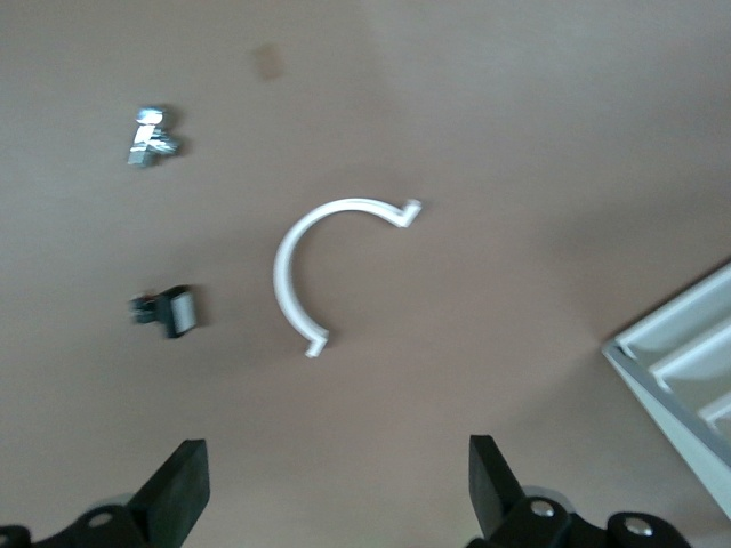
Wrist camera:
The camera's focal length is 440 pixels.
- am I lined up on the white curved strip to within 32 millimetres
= No
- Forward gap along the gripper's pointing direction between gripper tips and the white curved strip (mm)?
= 305
